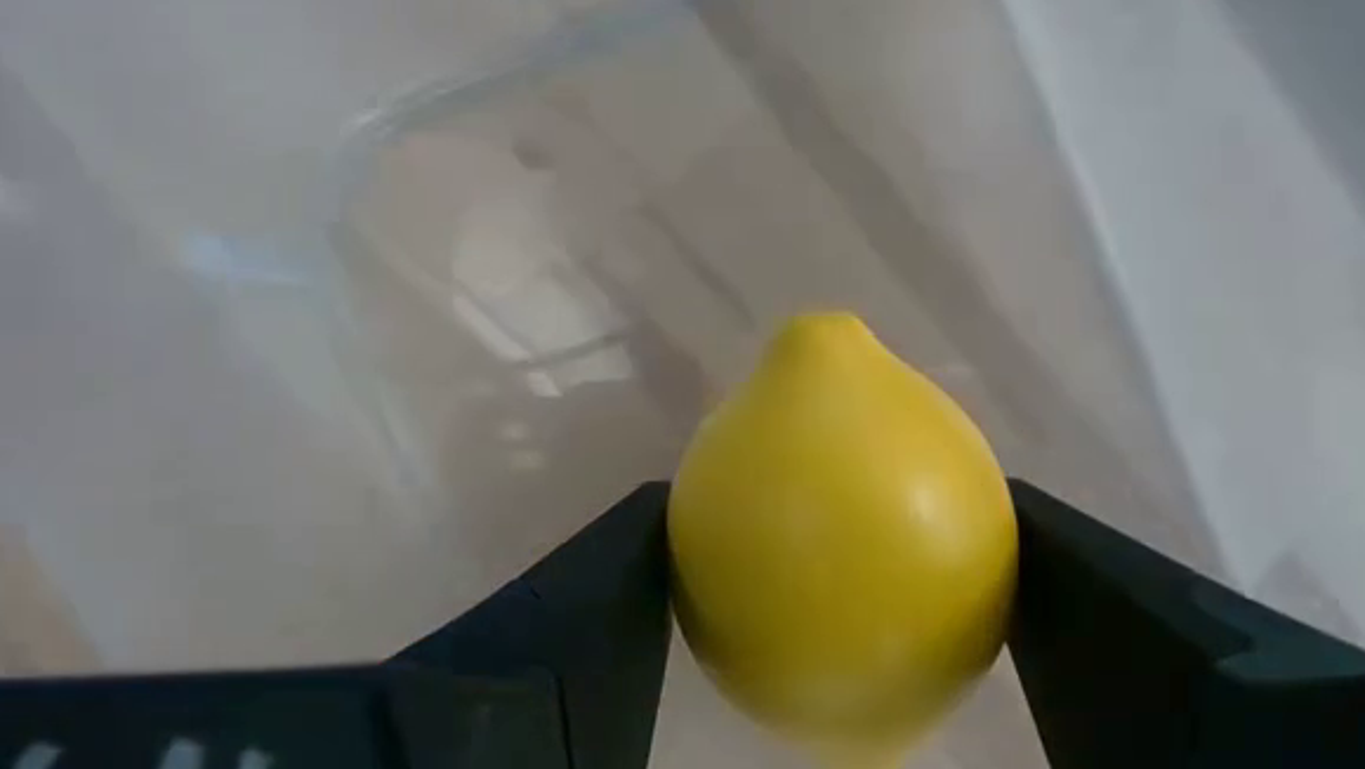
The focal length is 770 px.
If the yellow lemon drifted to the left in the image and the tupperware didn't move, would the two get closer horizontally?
Yes.
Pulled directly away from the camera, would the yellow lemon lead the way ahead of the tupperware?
No.
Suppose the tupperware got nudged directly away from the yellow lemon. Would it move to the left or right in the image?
Left.
